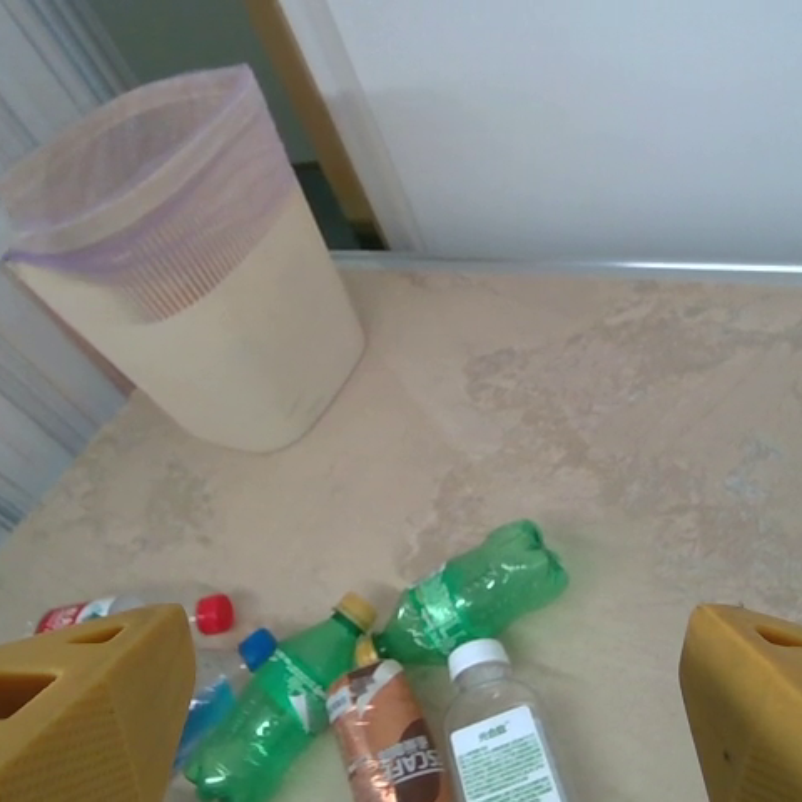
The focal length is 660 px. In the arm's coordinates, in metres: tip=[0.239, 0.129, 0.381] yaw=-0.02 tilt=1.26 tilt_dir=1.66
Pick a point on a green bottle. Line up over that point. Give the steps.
Green bottle: pixel (512, 575)
Where the gripper would land: below the image
Gap right in the image ≈ -0.050 m
Gap up in the image ≈ 0.184 m
Image right, in the arm's axes = (cos(yaw), sin(yaw)) = (cos(-0.02), sin(-0.02)) = (1.000, -0.020)
Image up, in the arm's axes = (-sin(yaw), cos(yaw)) = (0.020, 1.000)
Move = gap right × image right + gap up × image up = -0.050 × (1.000, -0.020) + 0.184 × (0.020, 1.000) = (-0.046, 0.185) m
Target = tip + move = (0.239, 0.129) + (-0.046, 0.185) = (0.193, 0.314) m
Distance to move = √((-0.046)² + 0.185²) = 0.191 m
Lined up before the move (within 0.02 m)? 0.191 ≥ 0.02, so no
